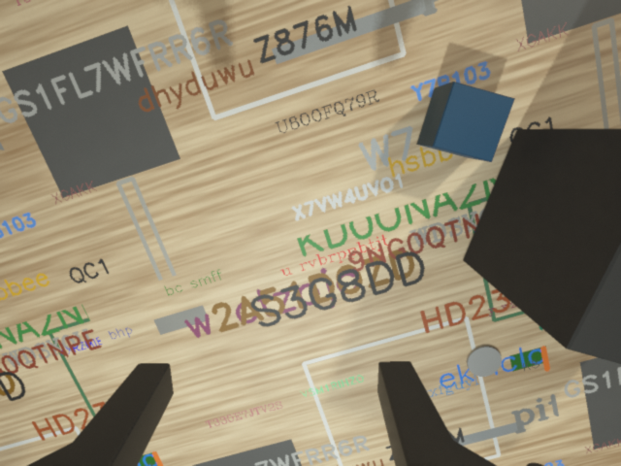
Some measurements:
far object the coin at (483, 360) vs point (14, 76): The coin at (483, 360)
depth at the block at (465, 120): 18.5 cm
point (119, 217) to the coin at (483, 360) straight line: 23.9 cm
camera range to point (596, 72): 20.8 cm
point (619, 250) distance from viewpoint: 12.9 cm
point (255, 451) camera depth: 26.9 cm
